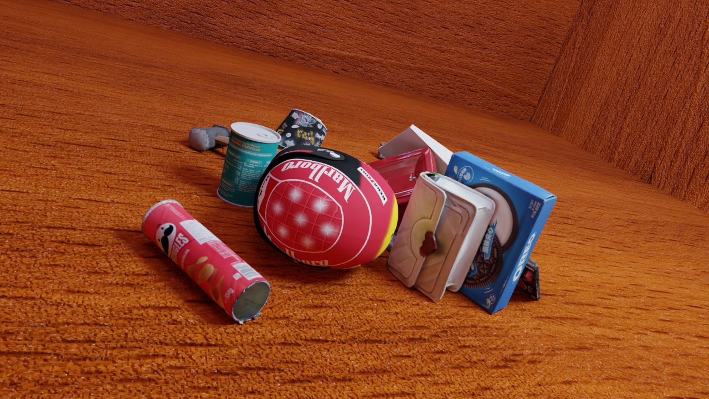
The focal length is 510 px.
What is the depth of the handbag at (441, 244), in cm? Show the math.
Edges: (461, 183), (415, 288)
Actual size across the line of sight ≈ 20.6 cm
Apparent size = √((461 - 415)² + (288 - 183)²) = 115 px
Distance from the camera = focal length · actual size / apparent size = 510 · 20.6 / 115 = 91.4 cm
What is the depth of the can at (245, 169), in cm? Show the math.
Edges: (258, 124), (237, 205)
Actual size across the line of sight ≈ 16.9 cm
Apparent size = √((258 - 237)² + (205 - 124)²) = 84 px
Distance from the camera = focal length · actual size / apparent size = 510 · 16.9 / 84 = 102.6 cm
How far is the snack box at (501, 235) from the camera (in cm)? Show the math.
Edges: (516, 175), (461, 292)
Actual size across the line of sight ≈ 23.8 cm
Apparent size = √((516 - 461)² + (292 - 175)²) = 129 px
Distance from the camera = focal length · actual size / apparent size = 510 · 23.8 / 129 = 94.1 cm
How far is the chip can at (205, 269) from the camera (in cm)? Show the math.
Edges: (148, 210), (261, 310)
Actual size across the line of sight ≈ 21.9 cm
Apparent size = √((261 - 148)² + (310 - 210)²) = 151 px
Distance from the camera = focal length · actual size / apparent size = 510 · 21.9 / 151 = 74.0 cm
